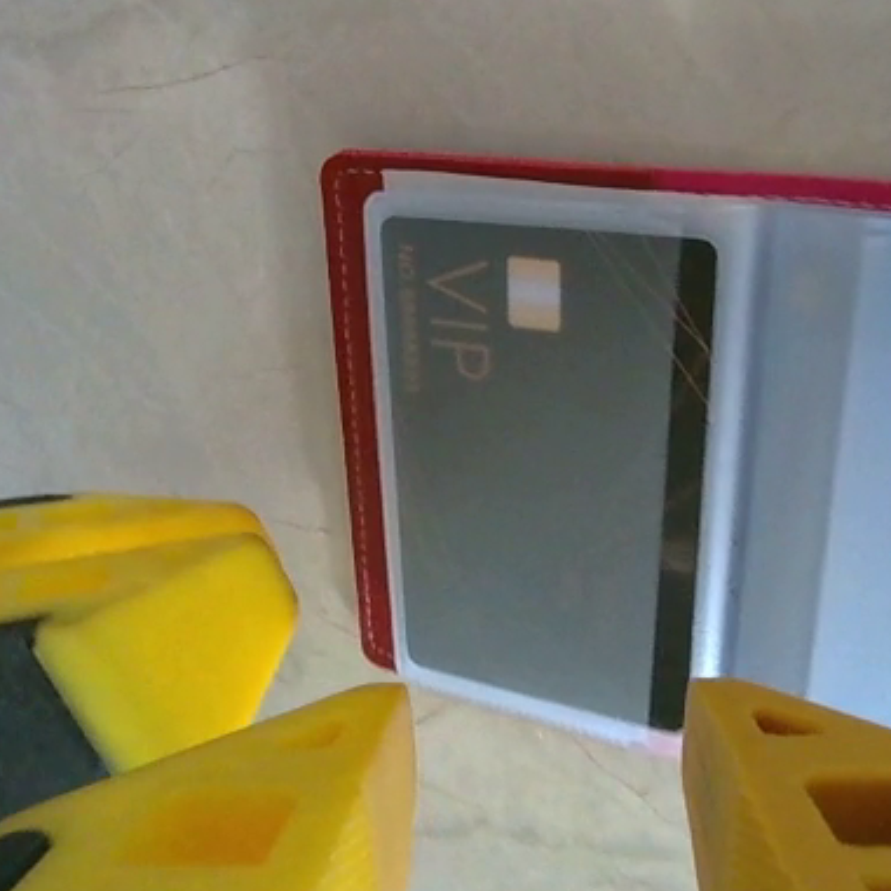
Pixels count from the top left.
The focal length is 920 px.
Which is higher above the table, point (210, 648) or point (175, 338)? point (210, 648)
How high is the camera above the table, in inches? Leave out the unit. 5.4
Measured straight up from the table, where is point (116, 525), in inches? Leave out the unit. 1.8
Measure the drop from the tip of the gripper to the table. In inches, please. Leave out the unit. 2.6
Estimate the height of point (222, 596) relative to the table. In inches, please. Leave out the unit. 2.1
